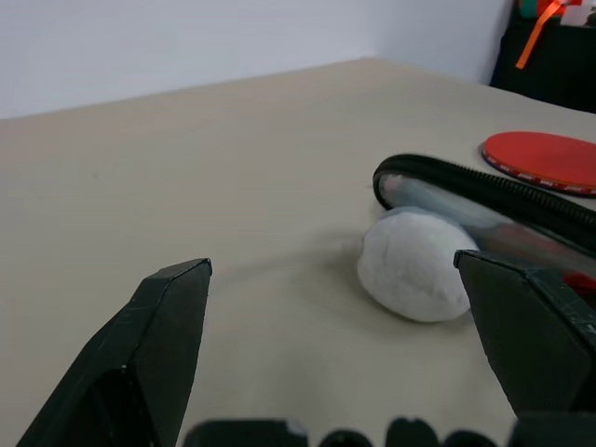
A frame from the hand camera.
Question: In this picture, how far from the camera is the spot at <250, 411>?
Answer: 160 millimetres

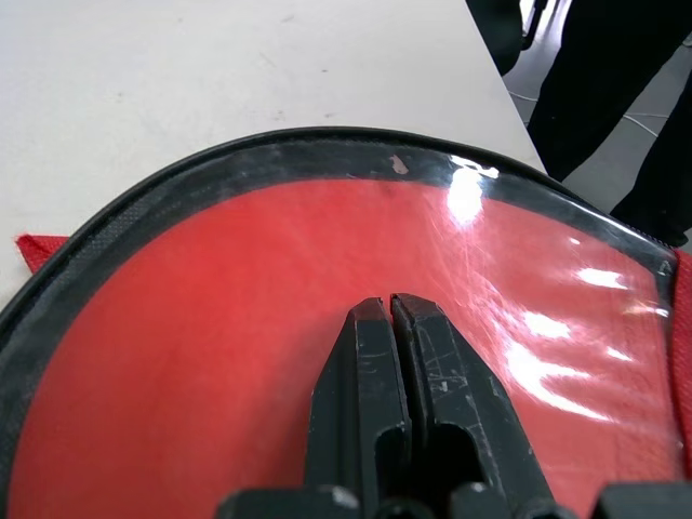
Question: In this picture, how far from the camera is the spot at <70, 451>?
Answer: 87 millimetres

